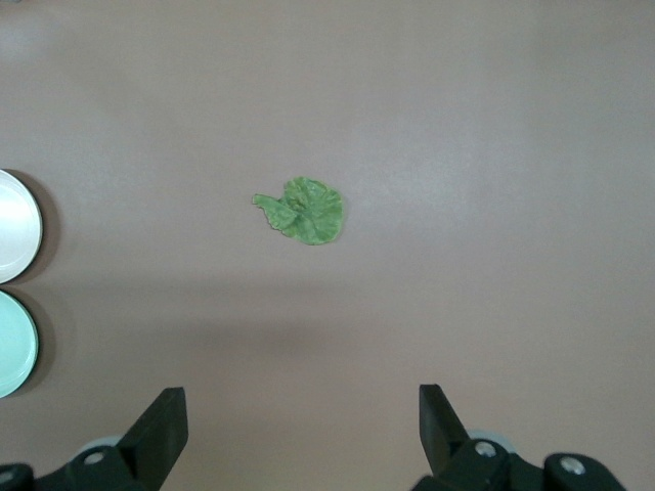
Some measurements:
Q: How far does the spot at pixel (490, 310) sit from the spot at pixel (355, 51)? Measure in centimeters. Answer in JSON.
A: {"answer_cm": 46.9}
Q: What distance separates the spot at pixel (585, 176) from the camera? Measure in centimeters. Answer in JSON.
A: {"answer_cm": 62.0}
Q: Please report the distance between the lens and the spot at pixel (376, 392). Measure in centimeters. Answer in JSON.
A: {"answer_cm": 65.9}
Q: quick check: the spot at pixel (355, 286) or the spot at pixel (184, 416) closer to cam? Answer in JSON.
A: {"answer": "spot at pixel (184, 416)"}
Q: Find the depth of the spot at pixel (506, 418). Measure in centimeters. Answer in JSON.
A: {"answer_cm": 65.0}
